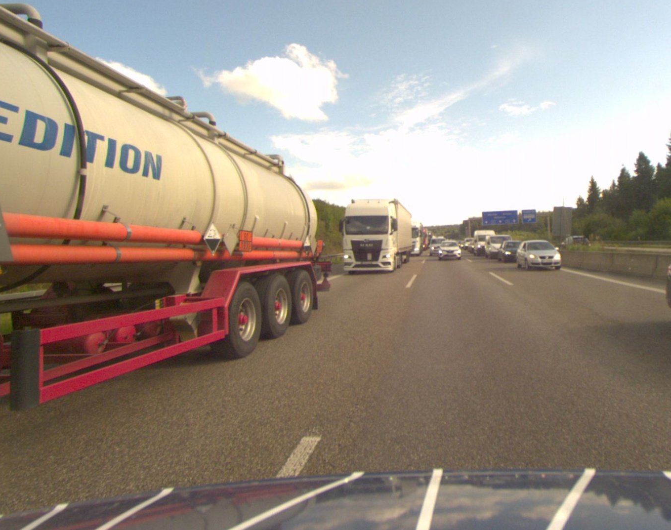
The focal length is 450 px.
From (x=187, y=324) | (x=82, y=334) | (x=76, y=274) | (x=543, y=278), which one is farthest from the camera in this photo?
(x=543, y=278)

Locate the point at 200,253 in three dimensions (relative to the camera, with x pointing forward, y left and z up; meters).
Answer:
(5.71, 1.45, 0.15)

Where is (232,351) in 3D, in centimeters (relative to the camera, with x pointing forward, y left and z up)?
(638, 122, -111)

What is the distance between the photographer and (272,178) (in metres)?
10.0

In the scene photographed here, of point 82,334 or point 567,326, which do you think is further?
point 567,326

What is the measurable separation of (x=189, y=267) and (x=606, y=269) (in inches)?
711

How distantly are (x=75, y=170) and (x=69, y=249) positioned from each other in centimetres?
72

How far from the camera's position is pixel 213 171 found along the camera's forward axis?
6.57 meters

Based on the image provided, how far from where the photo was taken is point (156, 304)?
7345 mm

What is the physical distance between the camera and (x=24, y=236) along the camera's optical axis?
3986 millimetres

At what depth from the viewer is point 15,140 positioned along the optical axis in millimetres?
3815

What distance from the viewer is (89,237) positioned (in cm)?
457

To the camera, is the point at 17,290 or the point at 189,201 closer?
the point at 17,290

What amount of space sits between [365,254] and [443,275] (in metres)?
4.20

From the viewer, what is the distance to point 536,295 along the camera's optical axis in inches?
476

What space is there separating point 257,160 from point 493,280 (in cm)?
1135

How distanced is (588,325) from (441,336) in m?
2.80

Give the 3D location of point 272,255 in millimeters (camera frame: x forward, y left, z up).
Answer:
(7819, 915, 162)

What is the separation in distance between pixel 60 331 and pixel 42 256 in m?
2.97

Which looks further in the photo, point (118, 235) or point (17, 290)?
point (118, 235)

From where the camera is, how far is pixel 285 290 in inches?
326

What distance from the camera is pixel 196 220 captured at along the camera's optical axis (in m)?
6.02

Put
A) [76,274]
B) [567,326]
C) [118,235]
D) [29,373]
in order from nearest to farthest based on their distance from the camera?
[29,373], [76,274], [118,235], [567,326]
